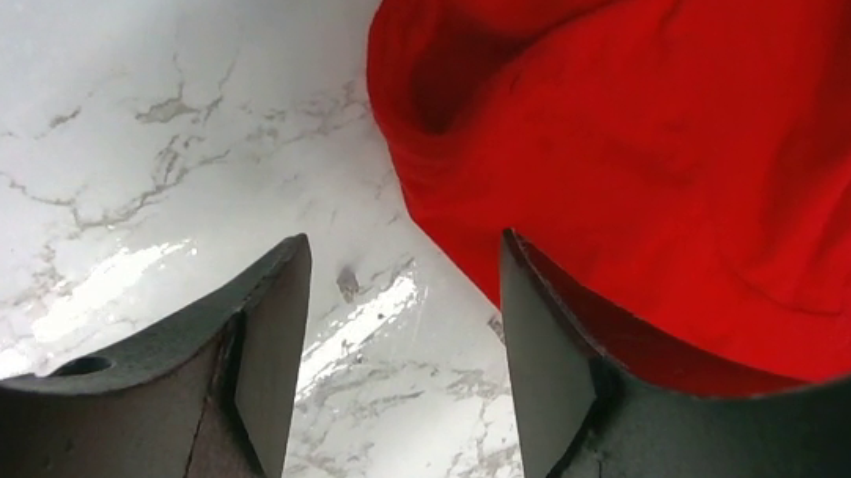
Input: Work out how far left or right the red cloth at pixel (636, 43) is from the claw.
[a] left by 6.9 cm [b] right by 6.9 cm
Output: [b]
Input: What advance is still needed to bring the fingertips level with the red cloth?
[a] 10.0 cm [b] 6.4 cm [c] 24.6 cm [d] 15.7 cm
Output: [b]
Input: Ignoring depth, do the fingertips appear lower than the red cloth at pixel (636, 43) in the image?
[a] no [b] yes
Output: [b]
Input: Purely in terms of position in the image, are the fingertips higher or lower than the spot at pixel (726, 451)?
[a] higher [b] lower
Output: [a]
